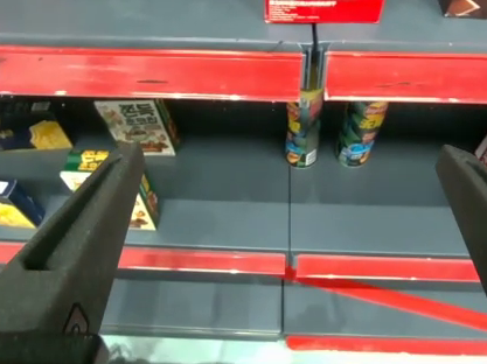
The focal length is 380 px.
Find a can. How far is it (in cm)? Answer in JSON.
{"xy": [364, 114], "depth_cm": 65.8}
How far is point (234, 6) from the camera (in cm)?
35.4
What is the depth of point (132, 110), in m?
0.681
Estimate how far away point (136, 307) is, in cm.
104.6
